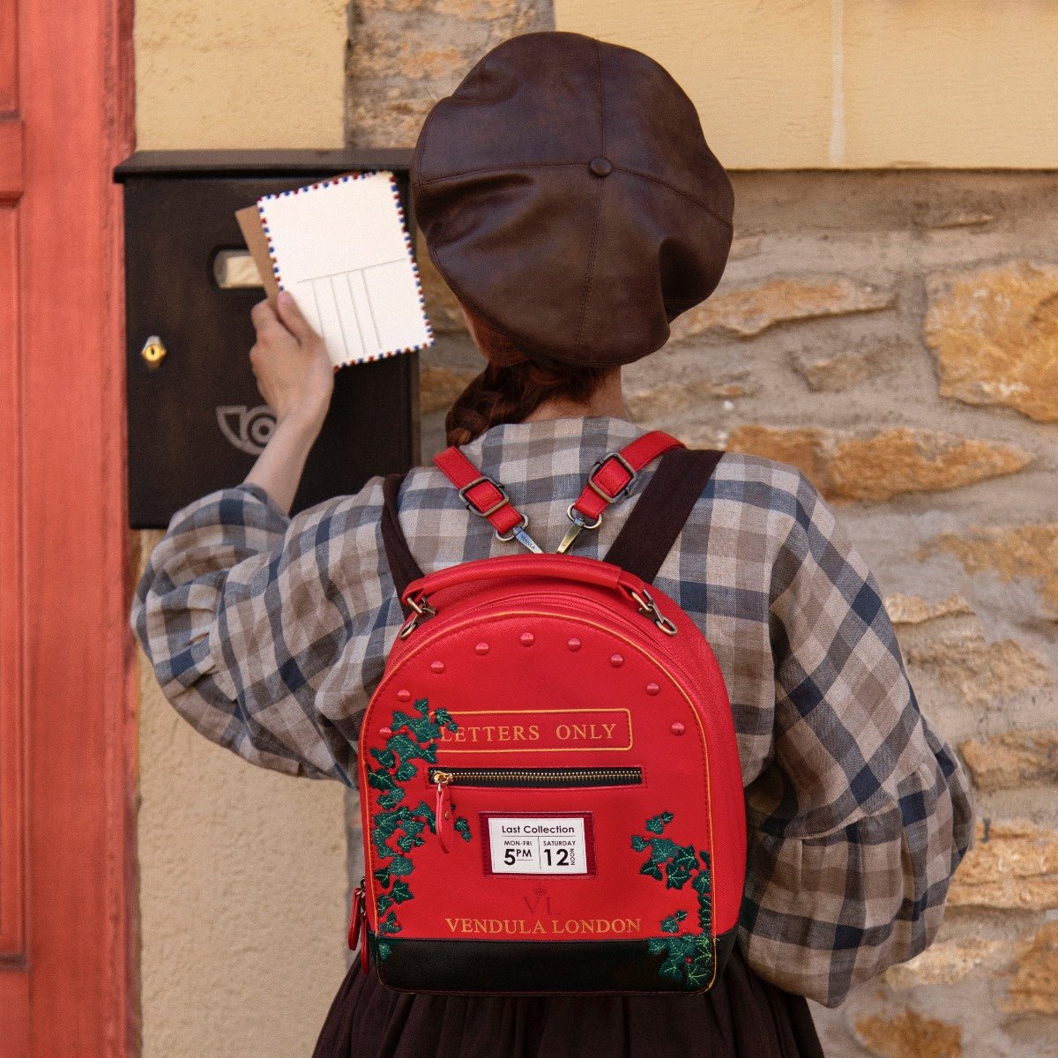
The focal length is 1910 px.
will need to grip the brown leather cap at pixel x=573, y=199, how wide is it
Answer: roughly 25 centimeters
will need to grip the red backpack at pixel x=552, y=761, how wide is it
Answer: roughly 27 centimeters
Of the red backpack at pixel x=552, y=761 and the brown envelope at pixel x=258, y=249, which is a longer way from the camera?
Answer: the brown envelope
